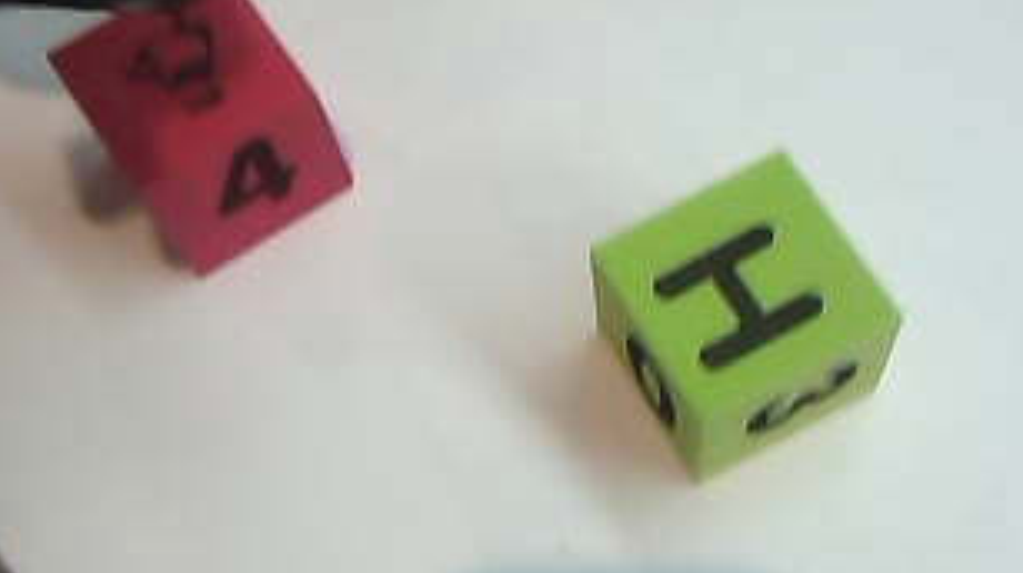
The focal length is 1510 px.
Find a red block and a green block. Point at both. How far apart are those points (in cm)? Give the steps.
Red block: pixel (191, 91), depth: about 36.8 cm
Green block: pixel (748, 321), depth: about 33.3 cm
Offset across the image: about 14.1 cm
Depth offset = 36.8 - 33.3 = 3.5 cm
Total distance = sqrt(offset across the image^2 + depth offset^2) = sqrt(14.1^2 + 3.5^2) = 14.5 cm
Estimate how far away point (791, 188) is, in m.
0.34
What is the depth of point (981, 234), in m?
0.39
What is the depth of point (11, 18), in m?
0.44
